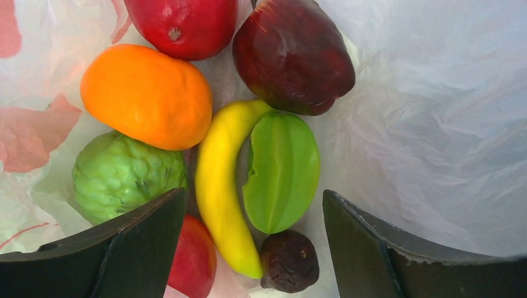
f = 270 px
(1) Using the bag located at column 421, row 135 as the anchor, say whether the orange fruit located at column 147, row 93 is right or left of it in the image.
Options: left | right
Solution: left
(2) If the orange fruit located at column 147, row 93 marks the destination, how far should the red fruit located at column 185, row 26 travel left/right, up/down and forward/back as the camera sees it?
Options: right by 2 cm, down by 4 cm and back by 0 cm | right by 2 cm, up by 4 cm and back by 0 cm | left by 2 cm, up by 4 cm and back by 0 cm | left by 2 cm, down by 4 cm and back by 0 cm
Solution: left by 2 cm, down by 4 cm and back by 0 cm
(3) Looking at the gripper camera image, is the orange fruit located at column 147, row 93 wider than 2.3 cm?
Options: Yes | No
Solution: Yes
